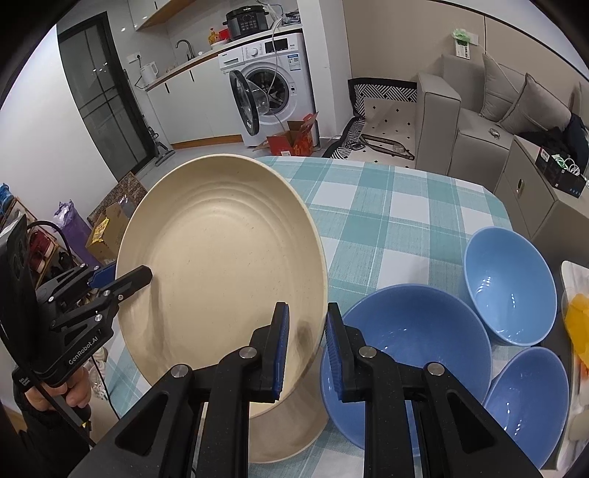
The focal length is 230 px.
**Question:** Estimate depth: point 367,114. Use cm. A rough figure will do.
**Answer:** 156 cm.

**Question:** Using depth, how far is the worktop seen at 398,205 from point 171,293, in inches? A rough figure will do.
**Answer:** 15 in.

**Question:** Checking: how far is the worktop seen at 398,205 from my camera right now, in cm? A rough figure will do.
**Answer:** 40 cm.

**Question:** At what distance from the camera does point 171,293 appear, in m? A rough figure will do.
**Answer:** 0.17 m.

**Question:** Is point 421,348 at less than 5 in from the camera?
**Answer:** Nope.

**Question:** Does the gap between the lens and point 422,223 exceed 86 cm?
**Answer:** Nope.

